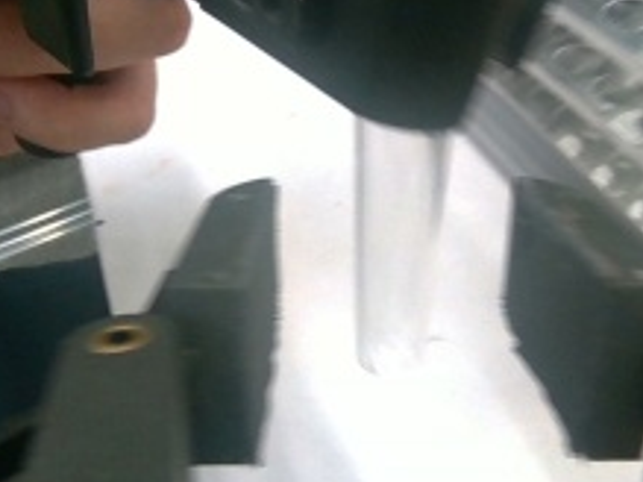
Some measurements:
Please report the distance between the lens and the point at column 383, row 36.

7.0 cm

Who is nearer to the camera, the point at column 321, row 239 or the point at column 51, row 339?

The point at column 321, row 239

i need the depth for the point at column 215, row 274

8.0 cm

Please determine whether the point at column 306, row 439 is closer to the camera than the point at column 582, row 445. Write 1 for yes and 0 for no.

0

How far away from the viewer does the point at column 242, row 263 sit?

8.3 cm

Tell me the distance between the point at column 321, row 239 and the point at column 242, row 263.

18.0 cm

What is the true 3D distance from the point at column 51, row 339 to the point at column 383, row 36?

28.8 cm

